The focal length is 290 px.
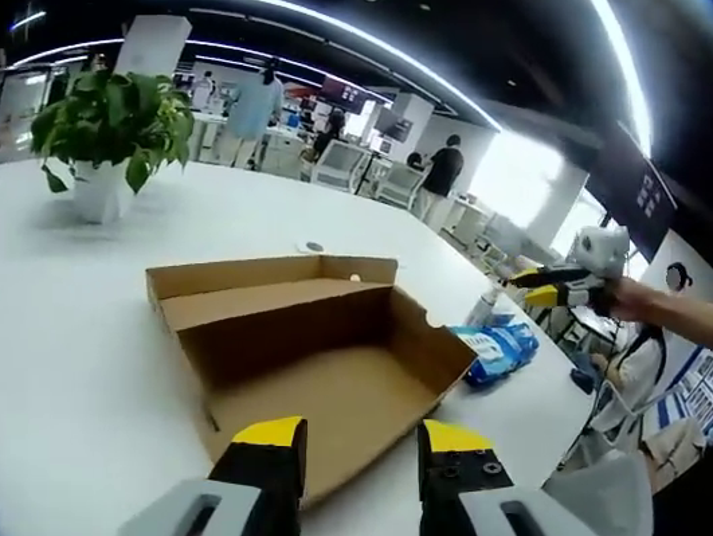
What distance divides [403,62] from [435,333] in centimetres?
499.9

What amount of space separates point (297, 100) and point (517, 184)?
4.626 meters

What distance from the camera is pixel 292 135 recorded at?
115.87 inches

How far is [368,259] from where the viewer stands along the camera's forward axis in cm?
44.1

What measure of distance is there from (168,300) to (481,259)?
13.076ft

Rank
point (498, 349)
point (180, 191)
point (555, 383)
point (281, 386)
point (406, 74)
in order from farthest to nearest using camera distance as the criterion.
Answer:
1. point (406, 74)
2. point (180, 191)
3. point (555, 383)
4. point (498, 349)
5. point (281, 386)

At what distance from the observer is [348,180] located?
285.5 cm

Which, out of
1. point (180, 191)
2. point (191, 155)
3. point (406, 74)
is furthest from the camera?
point (406, 74)

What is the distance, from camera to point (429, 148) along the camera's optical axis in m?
5.553

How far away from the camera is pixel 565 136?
3198 millimetres

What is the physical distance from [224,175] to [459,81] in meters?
4.582

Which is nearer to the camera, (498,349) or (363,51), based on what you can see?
(498,349)

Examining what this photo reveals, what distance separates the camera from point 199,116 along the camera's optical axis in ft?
7.931

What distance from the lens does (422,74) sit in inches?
156.29

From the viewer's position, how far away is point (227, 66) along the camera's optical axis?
176.29 inches

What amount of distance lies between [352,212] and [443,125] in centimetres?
547.9

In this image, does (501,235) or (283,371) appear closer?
(283,371)

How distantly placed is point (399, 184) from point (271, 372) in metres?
3.163

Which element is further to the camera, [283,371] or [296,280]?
[296,280]

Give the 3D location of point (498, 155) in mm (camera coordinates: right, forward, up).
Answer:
(2560, 4401, 2107)

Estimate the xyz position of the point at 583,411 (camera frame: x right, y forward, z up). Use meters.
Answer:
(0.531, 0.435, -0.322)

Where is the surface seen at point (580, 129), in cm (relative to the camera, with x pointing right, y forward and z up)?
(317.2, 273.9, 208.7)

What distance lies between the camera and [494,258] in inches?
110.38
